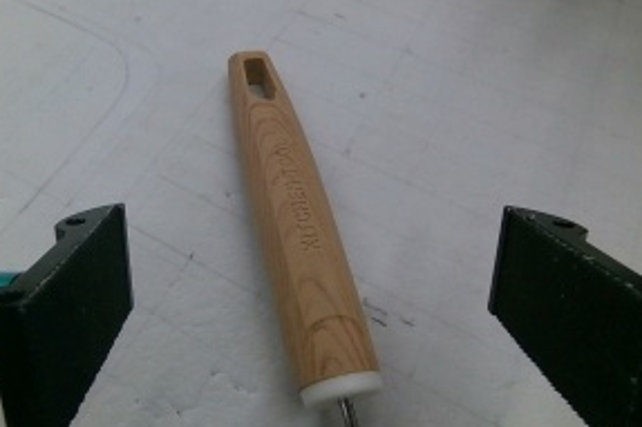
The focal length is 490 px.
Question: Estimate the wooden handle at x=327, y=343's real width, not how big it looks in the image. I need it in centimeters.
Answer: 2.1 cm

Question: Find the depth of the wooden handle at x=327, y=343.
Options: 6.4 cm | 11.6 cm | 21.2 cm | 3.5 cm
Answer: 11.6 cm

